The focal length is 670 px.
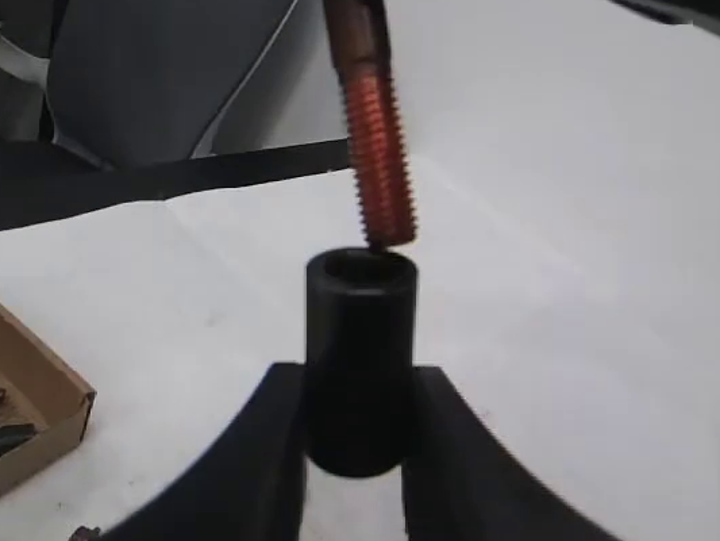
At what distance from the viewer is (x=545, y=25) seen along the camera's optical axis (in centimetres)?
74.0

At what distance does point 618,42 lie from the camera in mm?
700

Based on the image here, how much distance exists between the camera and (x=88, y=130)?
44.71 inches

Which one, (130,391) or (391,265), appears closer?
(391,265)

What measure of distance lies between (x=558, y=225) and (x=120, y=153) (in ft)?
2.309

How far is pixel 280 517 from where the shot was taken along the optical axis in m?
0.085

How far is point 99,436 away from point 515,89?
0.600m

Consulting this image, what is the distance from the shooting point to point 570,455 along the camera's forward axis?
524 mm

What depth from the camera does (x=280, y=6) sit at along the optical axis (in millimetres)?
843

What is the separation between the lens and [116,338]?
466 millimetres

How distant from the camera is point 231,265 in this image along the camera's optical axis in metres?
0.575

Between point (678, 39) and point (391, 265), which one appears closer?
point (391, 265)

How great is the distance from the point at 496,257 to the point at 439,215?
0.085 metres

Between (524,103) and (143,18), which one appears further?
(143,18)

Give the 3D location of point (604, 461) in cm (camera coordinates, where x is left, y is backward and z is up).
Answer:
(-18.8, -52.9, -14.6)

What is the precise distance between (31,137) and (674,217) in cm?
149.2

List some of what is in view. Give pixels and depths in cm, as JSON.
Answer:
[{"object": "copper-coloured bolt", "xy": [373, 141], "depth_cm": 9.2}, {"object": "sleeve", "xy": [361, 330], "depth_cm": 9.9}]

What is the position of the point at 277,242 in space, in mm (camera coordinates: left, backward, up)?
(78, -626, 26)
